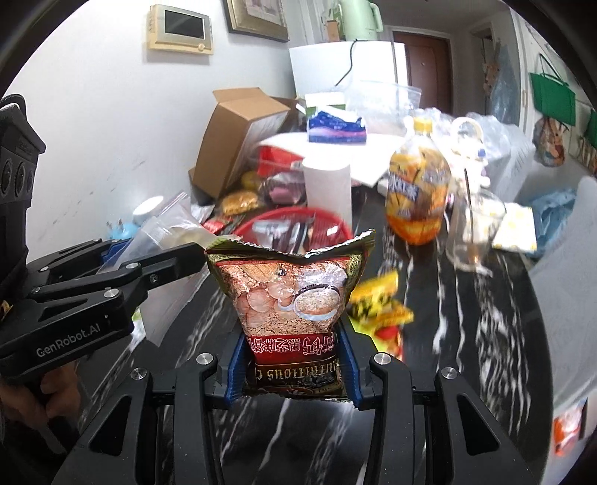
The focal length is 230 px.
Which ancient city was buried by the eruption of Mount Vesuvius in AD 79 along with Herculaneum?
Pompeii
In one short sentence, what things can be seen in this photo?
A gripper holding a snack packet, a dark marbled table, a cardboard box, a drink bottle, a glass pitcher, plastic bags and a wall-mounted intercom are in view.
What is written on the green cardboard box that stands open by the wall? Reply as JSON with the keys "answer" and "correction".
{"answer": null, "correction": "The open cardboard box by the wall is brown, not green, and no writing on it can be read clearly."}
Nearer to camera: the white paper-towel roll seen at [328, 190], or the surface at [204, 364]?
the surface at [204, 364]
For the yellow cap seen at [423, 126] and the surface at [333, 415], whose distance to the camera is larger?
the yellow cap seen at [423, 126]
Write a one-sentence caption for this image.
A robotic gripper lifts a shiny snack packet above a cluttered black marbled table.
